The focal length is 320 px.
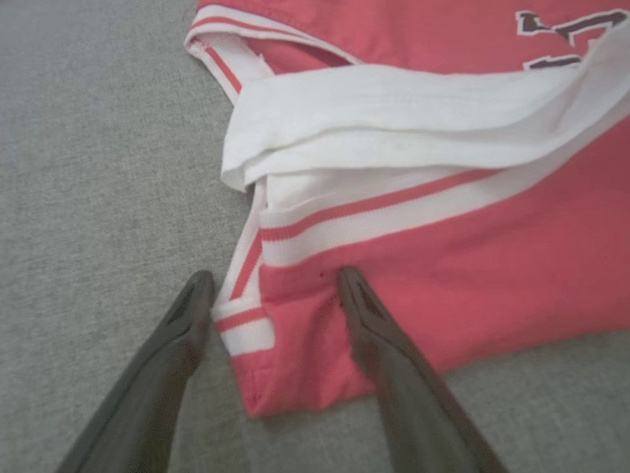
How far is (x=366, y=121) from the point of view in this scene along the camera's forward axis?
0.106m

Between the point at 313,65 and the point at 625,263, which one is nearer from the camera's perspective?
the point at 625,263

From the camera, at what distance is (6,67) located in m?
0.139

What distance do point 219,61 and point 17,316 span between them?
128 millimetres

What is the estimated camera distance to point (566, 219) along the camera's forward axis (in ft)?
0.365

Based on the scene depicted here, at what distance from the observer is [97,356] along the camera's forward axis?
0.272 ft

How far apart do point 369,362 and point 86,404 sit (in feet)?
0.253

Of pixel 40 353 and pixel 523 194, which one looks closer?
pixel 40 353

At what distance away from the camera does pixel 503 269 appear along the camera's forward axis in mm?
103

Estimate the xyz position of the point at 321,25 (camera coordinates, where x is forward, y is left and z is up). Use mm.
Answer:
(156, -3, 100)

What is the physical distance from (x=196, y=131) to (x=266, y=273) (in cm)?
7.0

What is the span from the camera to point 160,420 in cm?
6.1

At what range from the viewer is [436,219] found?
104mm

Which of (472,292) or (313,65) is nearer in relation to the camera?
(472,292)

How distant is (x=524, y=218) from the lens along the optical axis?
4.32 inches

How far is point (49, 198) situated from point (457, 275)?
14.1 cm

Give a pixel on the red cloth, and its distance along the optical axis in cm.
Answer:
[479, 263], 10.4 cm

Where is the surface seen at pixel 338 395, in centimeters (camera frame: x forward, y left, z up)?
(8.6, -0.6, -4.3)
